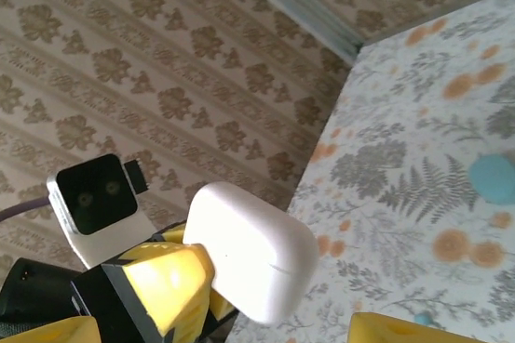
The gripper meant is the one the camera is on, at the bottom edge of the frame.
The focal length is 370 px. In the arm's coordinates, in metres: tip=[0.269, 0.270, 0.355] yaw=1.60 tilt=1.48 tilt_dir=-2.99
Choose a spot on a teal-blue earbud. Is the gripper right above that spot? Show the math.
Teal-blue earbud: at (492, 176)
Where the gripper would land: below the image
Gap right in the image ~ 0.068 m
Gap up in the image ~ 0.262 m
Image right, in the arm's axes = (cos(yaw), sin(yaw)) = (cos(1.60), sin(1.60)) = (-0.029, 1.000)
Image up, in the arm's axes = (-sin(yaw), cos(yaw)) = (-1.000, -0.029)
Move = gap right * image right + gap up * image up = 0.068 * (-0.029, 1.000) + 0.262 * (-1.000, -0.029) = (-0.264, 0.060) m
Goal = tip + move = (0.269, 0.270) + (-0.264, 0.060) = (0.005, 0.330) m
Distance to move = sqrt((-0.264)**2 + 0.060**2) = 0.271 m
Lined up (within 0.02 m)? 0.271 >= 0.02, so no
